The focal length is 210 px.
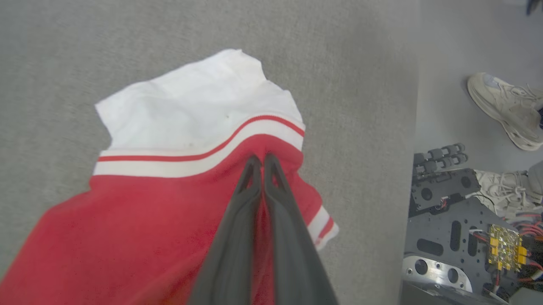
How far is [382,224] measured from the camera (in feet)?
0.594

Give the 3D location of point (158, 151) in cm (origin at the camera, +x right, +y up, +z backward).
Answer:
(-8.2, -0.5, -15.0)

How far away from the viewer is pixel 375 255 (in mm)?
173

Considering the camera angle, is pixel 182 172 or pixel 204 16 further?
pixel 204 16

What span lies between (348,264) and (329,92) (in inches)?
6.09

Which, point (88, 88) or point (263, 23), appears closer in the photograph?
point (88, 88)

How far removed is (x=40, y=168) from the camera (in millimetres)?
150

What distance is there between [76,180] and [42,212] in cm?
3.2

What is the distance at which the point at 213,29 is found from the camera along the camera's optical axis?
20.6cm

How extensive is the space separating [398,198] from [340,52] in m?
0.157

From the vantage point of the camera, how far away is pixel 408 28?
0.243m

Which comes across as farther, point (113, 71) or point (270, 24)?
point (270, 24)

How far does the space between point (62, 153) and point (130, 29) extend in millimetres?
129

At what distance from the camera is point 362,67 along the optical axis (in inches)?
8.57

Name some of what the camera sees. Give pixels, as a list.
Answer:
- garment [148,211]

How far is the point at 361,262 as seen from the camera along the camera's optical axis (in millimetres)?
170

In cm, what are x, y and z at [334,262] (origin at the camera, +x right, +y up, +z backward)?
(5.2, -9.5, -16.5)

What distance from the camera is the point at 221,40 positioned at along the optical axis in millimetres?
204
